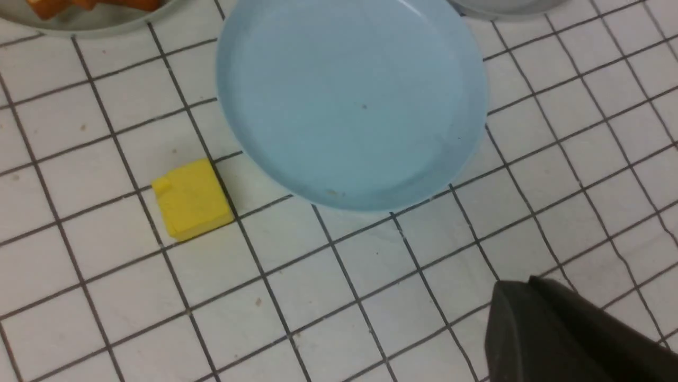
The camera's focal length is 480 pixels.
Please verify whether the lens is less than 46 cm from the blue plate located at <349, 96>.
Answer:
yes
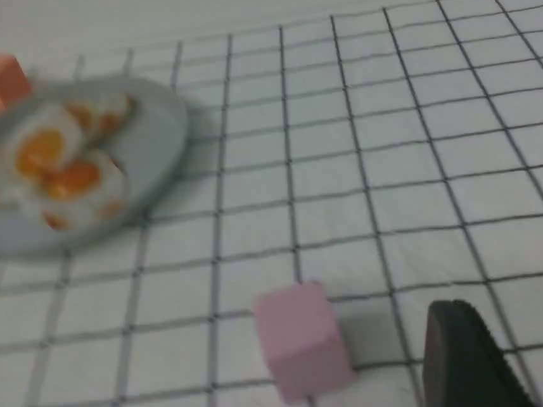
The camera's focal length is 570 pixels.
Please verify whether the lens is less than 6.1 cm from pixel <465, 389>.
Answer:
no
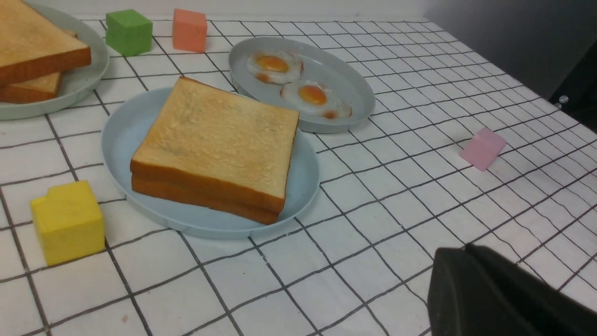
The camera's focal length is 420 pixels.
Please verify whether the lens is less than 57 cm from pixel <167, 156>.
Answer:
yes
